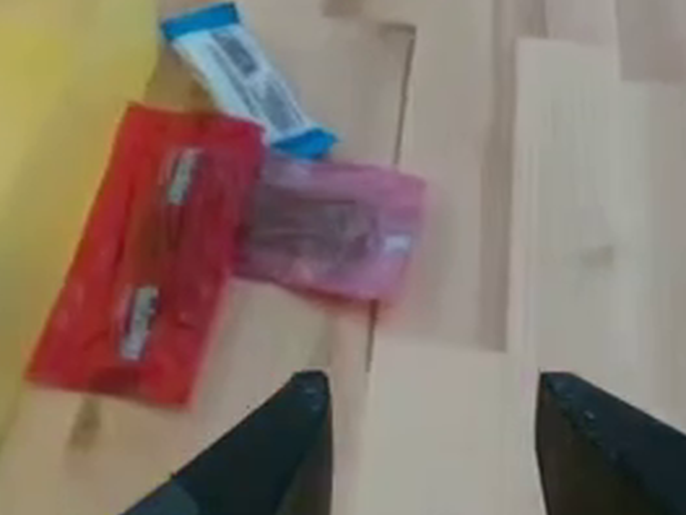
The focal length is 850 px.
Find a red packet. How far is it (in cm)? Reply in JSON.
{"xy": [146, 253], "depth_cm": 27.9}
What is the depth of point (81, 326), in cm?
26.9
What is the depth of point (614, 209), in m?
0.308
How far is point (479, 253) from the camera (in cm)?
29.6
